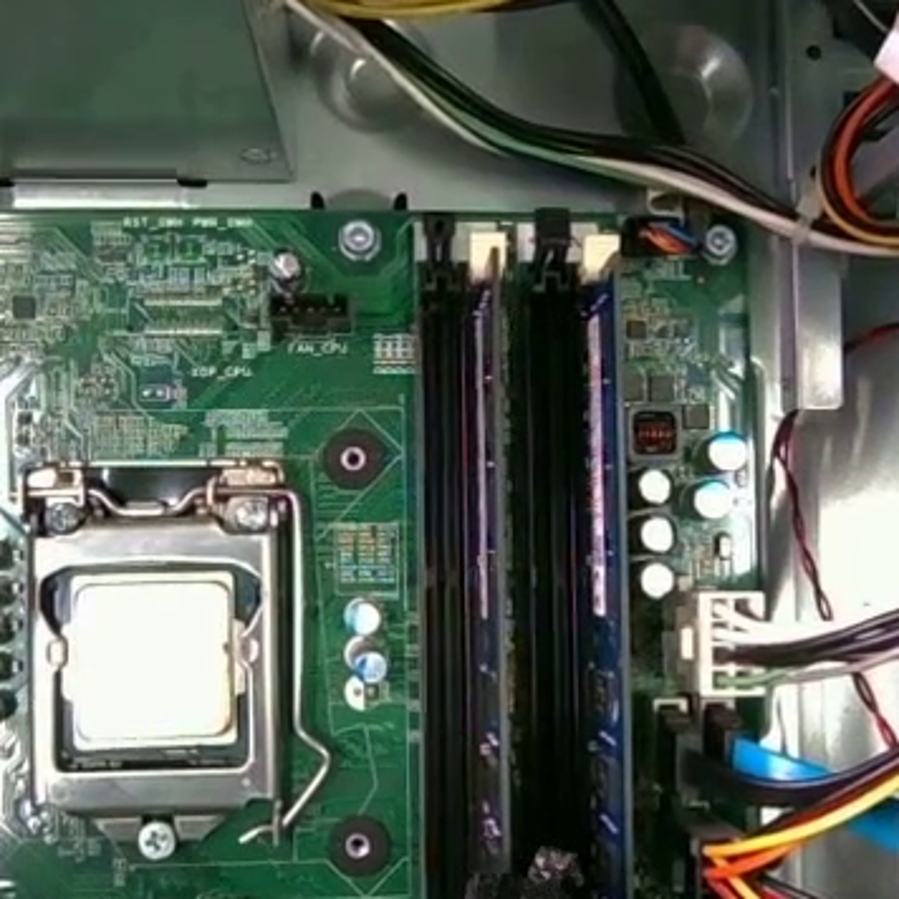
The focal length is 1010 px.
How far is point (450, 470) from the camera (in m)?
0.19
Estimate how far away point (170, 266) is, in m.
0.20
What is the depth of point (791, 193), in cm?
21.0
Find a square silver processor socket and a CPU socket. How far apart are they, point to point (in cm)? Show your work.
Square silver processor socket: at (152, 675), depth ≈ 18.7 cm
CPU socket: at (165, 566), depth ≈ 18.9 cm
Difference across the image ≈ 2.0 cm
Depth difference = 18.9 - 18.7 = 0.2 cm
Total distance = sqrt(difference across the image^2 + depth difference^2) = sqrt(2.0^2 + 0.2^2) = 2.0 cm
